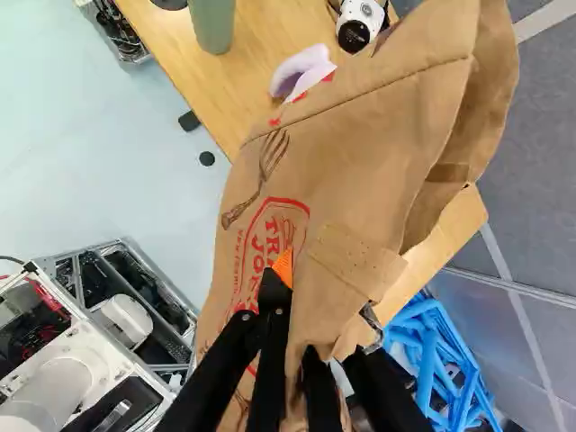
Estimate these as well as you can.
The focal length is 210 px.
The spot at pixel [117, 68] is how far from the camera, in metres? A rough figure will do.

0.94 metres

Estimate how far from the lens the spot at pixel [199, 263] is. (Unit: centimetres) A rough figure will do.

111 centimetres

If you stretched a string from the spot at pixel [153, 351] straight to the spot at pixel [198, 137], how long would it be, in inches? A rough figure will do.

37 inches

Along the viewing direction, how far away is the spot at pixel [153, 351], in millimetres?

724 millimetres

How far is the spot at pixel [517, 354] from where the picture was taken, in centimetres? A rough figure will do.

111 centimetres

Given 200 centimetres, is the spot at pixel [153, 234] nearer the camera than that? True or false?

True

